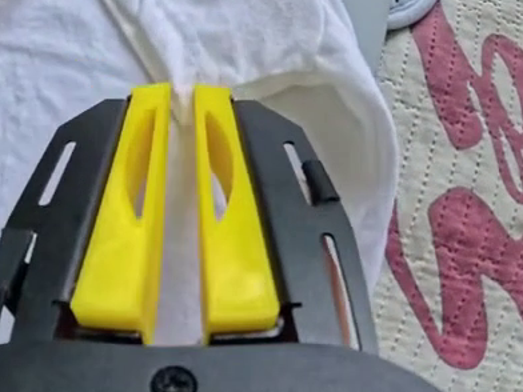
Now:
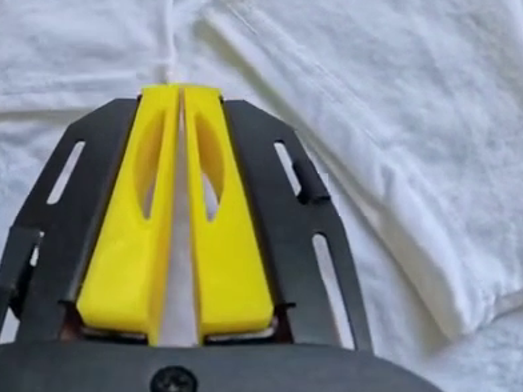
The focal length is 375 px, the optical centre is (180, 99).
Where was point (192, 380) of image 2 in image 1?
on the gripper
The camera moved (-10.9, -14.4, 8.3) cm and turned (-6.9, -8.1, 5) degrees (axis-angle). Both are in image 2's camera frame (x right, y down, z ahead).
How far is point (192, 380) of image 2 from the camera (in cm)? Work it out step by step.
In image 1: it moves with the camera, so can't triangulate
Estimated depth ≈ 4.6 cm
